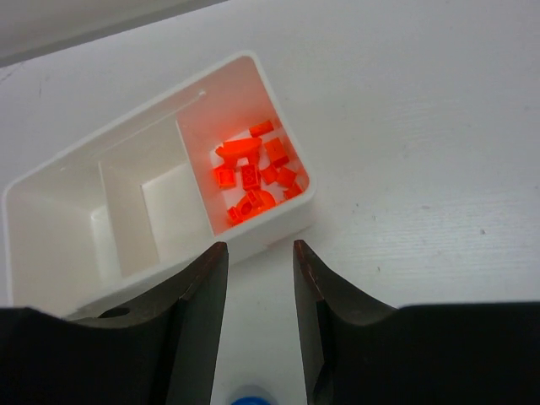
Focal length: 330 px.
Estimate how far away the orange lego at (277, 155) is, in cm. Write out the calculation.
Real size ≈ 2.6 cm
Edge pixels: (270, 141), (282, 164)
Apparent size = sqrt((282 - 270)^2 + (164 - 141)^2) = 26 px
Depth = focal length * real size / apparent size = 330 * 2.6 / 26 = 33.0 cm
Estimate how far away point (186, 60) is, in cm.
41.1
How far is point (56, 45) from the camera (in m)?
0.493
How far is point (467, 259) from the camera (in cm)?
26.5
